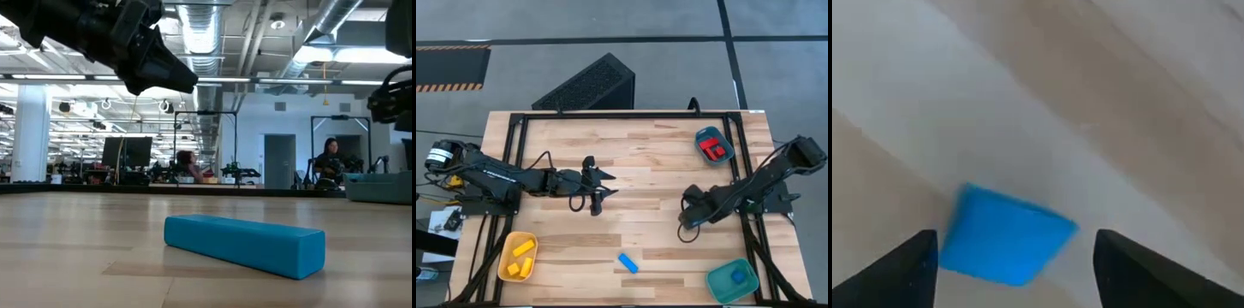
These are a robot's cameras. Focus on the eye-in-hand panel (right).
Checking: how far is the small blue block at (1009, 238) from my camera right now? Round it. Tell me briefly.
About 13 cm from the camera.
